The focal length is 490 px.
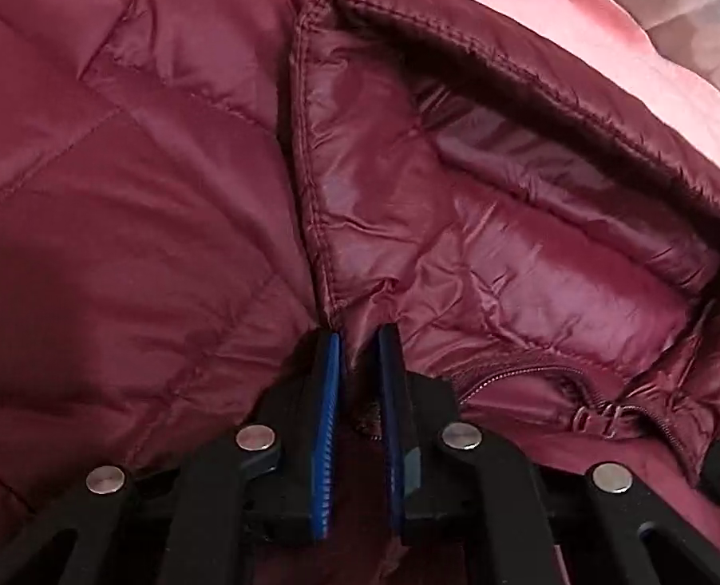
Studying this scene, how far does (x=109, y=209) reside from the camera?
0.340 ft

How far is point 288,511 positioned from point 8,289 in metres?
0.08

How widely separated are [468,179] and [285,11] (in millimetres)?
80

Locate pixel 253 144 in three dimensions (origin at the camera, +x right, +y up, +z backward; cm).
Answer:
(-2.9, 3.9, -12.5)

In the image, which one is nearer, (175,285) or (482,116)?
(175,285)

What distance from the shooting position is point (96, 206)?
0.335 ft

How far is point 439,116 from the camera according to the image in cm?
14.3

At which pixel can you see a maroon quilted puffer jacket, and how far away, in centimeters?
(23, 241), 9.3 centimeters

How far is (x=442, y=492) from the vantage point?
2.90 inches

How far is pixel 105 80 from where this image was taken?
11.4 centimetres

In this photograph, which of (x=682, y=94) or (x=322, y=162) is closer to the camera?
(x=322, y=162)

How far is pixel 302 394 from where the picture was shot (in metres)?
0.09

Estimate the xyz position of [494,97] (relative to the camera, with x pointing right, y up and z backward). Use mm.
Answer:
(40, 56, -133)

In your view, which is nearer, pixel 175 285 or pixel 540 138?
pixel 175 285

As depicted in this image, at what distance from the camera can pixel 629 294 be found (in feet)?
0.54

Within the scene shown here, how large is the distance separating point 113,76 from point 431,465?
0.12 meters

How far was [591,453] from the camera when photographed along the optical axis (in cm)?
13.1

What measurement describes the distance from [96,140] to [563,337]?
15.1cm
